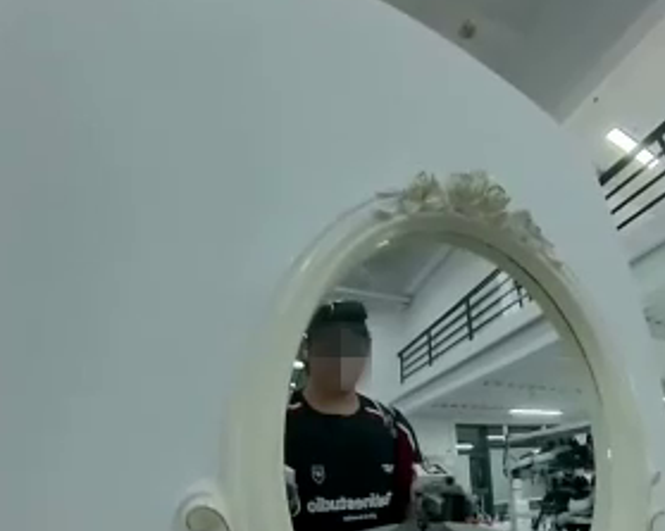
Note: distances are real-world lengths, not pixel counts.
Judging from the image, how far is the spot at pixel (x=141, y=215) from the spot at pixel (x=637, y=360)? 78.9 cm
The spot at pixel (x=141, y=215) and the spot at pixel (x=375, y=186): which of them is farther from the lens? the spot at pixel (x=375, y=186)
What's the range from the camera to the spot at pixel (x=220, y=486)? 26.1 cm
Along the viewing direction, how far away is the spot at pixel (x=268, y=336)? 33.6 cm
